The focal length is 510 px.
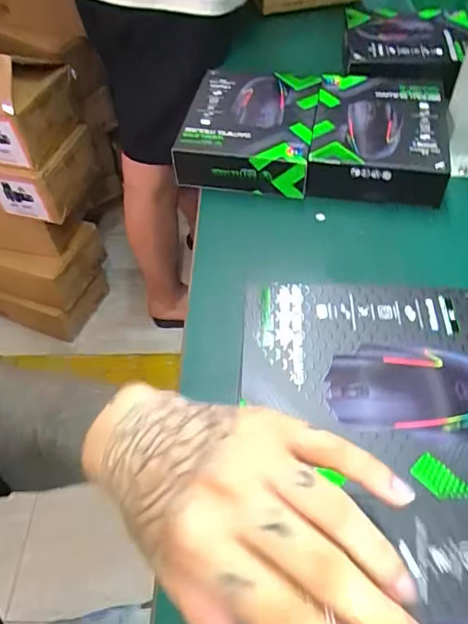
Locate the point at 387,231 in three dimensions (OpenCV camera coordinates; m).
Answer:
(0.186, -0.098, 0.605)

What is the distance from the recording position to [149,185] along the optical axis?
0.99 meters

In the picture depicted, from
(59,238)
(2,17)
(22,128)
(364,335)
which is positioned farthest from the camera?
(59,238)

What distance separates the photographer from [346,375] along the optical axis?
0.34 meters

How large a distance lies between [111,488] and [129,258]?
1.24m

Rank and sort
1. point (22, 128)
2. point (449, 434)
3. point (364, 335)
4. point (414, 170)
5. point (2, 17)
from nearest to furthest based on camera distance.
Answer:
point (449, 434), point (364, 335), point (414, 170), point (22, 128), point (2, 17)

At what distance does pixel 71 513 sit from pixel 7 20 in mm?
1027

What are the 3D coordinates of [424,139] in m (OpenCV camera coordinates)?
(0.217, -0.197, 0.564)

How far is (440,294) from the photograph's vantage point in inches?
14.76

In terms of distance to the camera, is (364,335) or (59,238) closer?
(364,335)

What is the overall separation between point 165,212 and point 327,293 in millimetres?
742

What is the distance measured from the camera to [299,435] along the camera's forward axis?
0.22 metres

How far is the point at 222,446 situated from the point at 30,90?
2.883ft

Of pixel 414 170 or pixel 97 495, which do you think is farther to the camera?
pixel 97 495

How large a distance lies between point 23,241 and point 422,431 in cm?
103.4

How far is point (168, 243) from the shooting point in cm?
116.3

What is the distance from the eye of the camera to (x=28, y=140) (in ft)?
3.08

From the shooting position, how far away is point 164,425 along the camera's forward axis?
24.3 centimetres

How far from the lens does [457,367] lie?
1.118ft

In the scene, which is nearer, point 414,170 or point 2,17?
point 414,170

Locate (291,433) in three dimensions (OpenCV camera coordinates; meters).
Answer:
(0.025, 0.053, 0.224)

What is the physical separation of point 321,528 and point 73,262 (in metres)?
1.15

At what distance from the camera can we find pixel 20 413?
32.6cm
